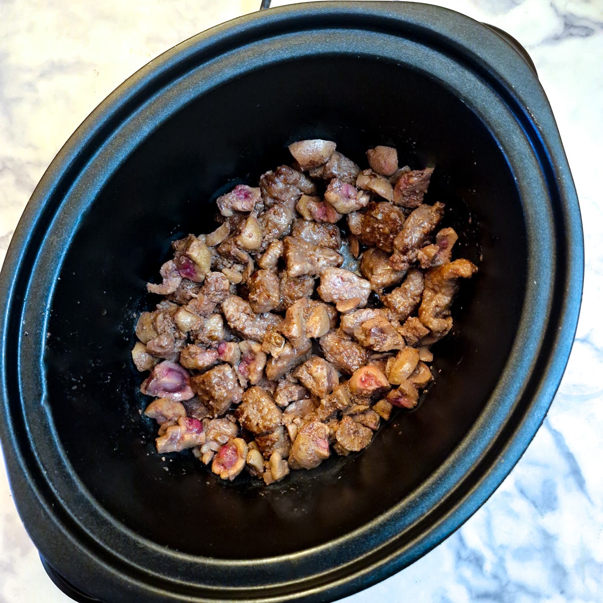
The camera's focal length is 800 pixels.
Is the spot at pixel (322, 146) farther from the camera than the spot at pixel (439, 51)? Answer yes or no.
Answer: yes
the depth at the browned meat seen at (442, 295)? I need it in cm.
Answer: 37.6
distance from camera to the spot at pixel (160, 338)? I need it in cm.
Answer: 39.0
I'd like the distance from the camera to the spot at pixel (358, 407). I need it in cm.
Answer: 38.0
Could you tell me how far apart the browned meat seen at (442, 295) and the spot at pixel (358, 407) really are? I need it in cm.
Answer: 6.7
